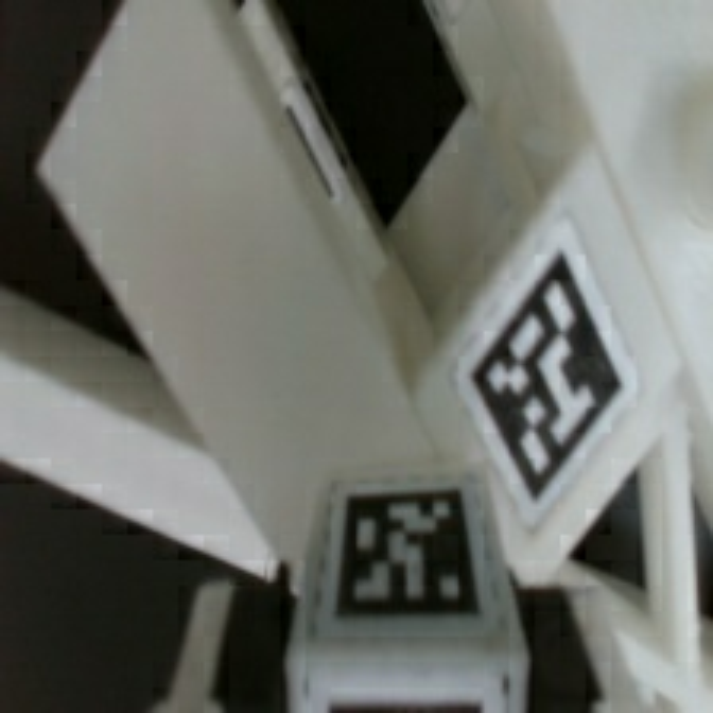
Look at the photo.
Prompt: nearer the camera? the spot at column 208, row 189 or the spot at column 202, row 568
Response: the spot at column 208, row 189

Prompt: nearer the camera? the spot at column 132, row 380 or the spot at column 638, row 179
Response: the spot at column 638, row 179

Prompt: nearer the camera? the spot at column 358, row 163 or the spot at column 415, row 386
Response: the spot at column 415, row 386

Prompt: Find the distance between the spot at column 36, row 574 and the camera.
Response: 20.2 cm

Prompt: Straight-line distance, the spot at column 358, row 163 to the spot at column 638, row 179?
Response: 10.7 cm

